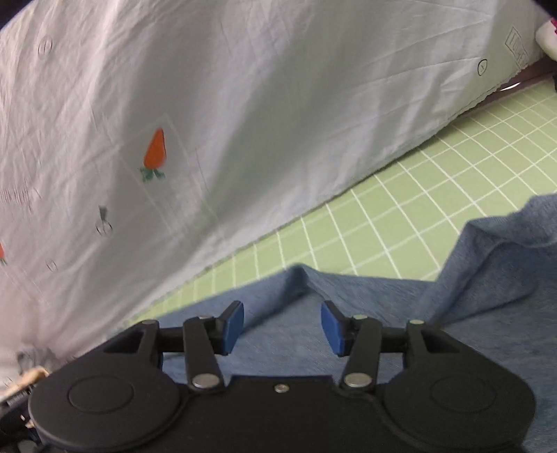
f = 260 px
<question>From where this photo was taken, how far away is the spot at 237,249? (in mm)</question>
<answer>378</answer>
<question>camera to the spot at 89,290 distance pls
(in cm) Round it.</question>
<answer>39</answer>
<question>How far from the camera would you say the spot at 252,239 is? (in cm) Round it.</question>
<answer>37</answer>
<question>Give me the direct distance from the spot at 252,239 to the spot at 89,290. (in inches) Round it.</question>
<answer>14</answer>
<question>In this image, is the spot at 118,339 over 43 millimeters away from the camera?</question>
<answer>yep</answer>
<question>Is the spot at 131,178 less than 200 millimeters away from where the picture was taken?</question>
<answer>nope</answer>
